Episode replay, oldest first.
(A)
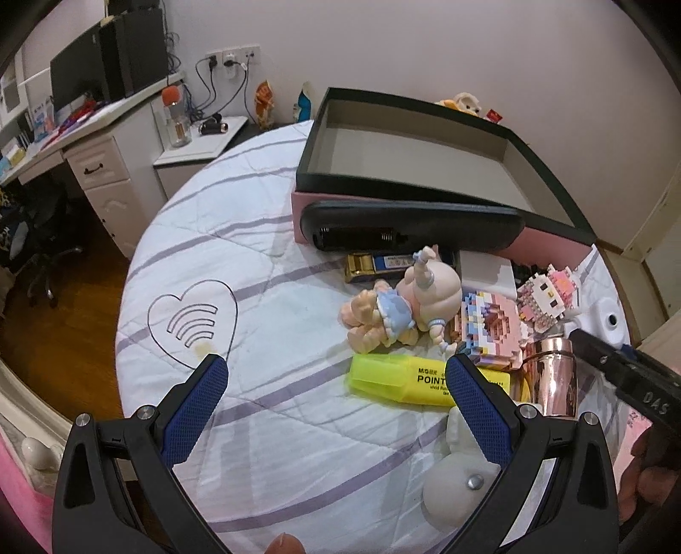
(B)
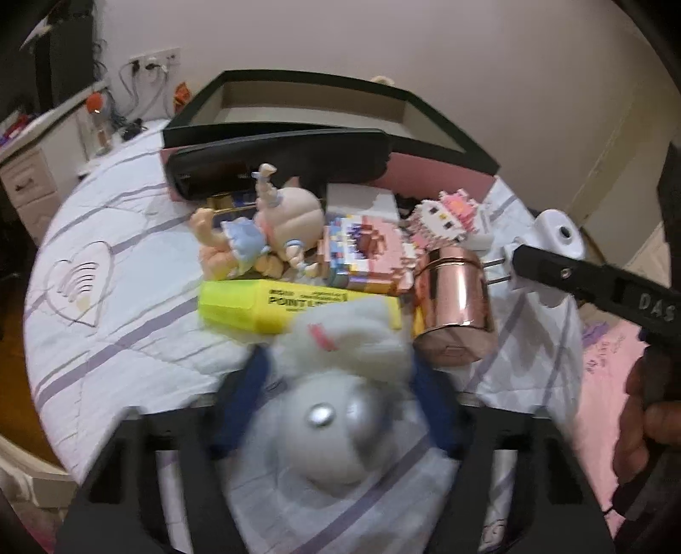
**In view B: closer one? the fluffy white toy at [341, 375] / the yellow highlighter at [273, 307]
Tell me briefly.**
the fluffy white toy

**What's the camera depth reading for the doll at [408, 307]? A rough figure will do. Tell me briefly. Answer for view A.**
6 inches, roughly.

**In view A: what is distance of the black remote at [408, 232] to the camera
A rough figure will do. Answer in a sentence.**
It's 6 inches away.

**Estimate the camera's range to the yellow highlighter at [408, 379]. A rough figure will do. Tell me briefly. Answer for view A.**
Estimated at 5 inches.

